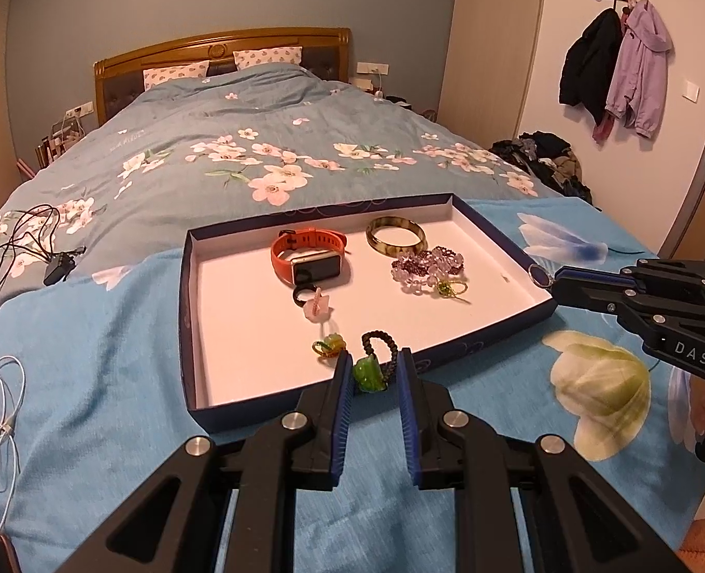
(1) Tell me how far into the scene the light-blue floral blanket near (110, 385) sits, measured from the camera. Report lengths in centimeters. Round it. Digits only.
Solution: 17
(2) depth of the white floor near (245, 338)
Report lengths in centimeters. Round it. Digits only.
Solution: 22
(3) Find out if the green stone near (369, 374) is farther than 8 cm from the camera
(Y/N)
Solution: Y
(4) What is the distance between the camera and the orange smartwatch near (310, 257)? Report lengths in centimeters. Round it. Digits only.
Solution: 26
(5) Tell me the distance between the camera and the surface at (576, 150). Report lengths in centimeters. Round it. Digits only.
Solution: 133
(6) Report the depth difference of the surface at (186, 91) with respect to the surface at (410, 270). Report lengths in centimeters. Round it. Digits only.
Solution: 107
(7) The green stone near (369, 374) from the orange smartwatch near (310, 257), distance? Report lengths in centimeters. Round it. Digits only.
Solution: 15
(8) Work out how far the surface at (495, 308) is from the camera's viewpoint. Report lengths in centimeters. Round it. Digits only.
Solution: 26
